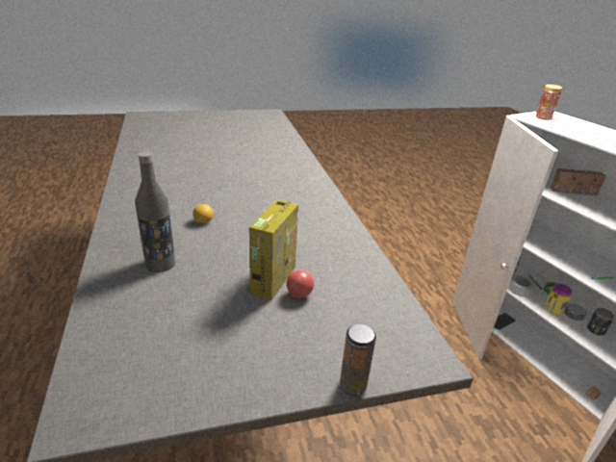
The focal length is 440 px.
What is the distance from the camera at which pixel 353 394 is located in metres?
0.821

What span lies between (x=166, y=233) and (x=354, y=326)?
0.536 meters

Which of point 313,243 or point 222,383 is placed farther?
point 313,243

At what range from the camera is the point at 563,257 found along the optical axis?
6.363ft

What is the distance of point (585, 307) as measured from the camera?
81.25 inches

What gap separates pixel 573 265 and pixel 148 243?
5.681ft

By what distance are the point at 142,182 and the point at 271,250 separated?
338 mm

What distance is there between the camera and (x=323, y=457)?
1643 millimetres

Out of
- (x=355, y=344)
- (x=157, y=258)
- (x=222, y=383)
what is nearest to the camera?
(x=355, y=344)

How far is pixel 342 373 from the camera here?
82.0cm

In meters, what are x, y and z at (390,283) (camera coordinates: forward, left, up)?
(1.128, -0.210, -0.134)

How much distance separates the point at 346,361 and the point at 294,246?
388 mm

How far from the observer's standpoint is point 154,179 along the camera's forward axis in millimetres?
1015

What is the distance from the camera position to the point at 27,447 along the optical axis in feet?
5.291

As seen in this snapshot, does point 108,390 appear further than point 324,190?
No

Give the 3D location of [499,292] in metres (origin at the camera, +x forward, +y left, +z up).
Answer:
(1.932, -0.835, -0.267)

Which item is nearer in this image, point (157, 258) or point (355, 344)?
point (355, 344)

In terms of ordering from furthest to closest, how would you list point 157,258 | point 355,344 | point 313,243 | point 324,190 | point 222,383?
point 324,190, point 313,243, point 157,258, point 222,383, point 355,344

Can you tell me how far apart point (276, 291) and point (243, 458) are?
904mm

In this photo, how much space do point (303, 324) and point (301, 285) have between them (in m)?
0.091

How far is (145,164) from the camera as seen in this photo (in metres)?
0.986

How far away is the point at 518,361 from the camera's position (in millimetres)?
2111

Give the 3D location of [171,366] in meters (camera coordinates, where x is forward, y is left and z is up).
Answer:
(0.861, 0.265, -0.263)
